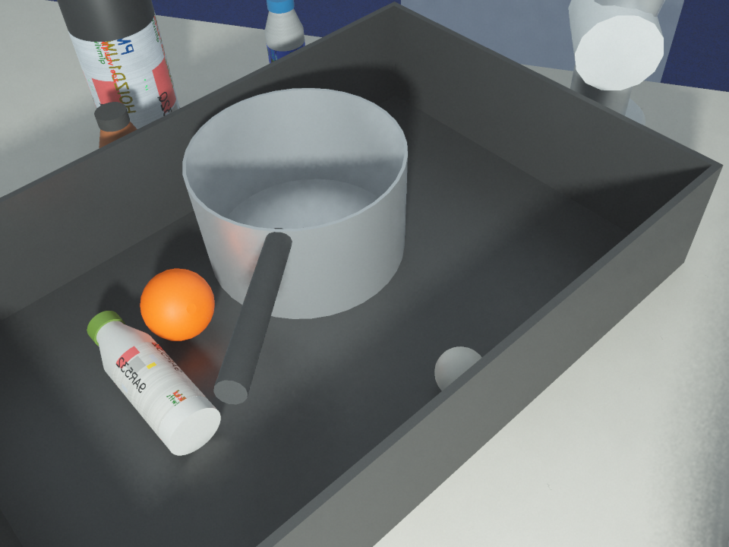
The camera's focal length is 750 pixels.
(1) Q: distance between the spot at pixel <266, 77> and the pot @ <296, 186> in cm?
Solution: About 11.8 cm.
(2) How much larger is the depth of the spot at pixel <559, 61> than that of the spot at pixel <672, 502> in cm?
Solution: Estimated 173.8 cm.
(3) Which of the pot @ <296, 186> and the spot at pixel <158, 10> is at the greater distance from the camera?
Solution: The spot at pixel <158, 10> is deeper.
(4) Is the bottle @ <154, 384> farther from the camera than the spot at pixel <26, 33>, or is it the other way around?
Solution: I'd go with the spot at pixel <26, 33>.
